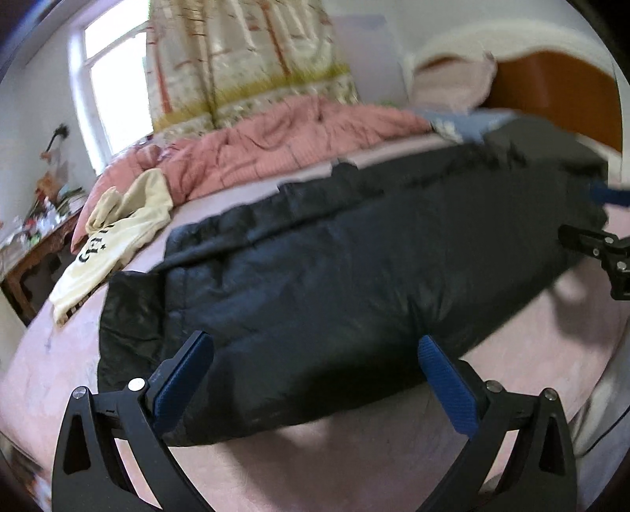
[request] Depth of the pink bed sheet at (354, 453) from the viewer, in millimetres?
[reply] 104
[request] What is the Euclidean distance between the cream sweatshirt at (114, 240) and the pink bed sheet at (354, 453), in millimetres?
[reply] 622
[request] depth of the cream sweatshirt at (114, 240)
[millimetres]
[reply] 433
[request] What's the z-distance of the black padded jacket at (334, 284) from the camera, in millimetres?
[reply] 149
[request] In three-dimensional space, how far apart are the spot at (405, 109) and the black padded jacket at (334, 284), in millimetres?
[reply] 1192
[request] Check: the spot at (185, 309) nearer than 270 millimeters to camera?
[reply] Yep
[request] Is the spot at (488, 346) nearer to the camera than the spot at (132, 242), or the other way round?
[reply] spot at (488, 346)
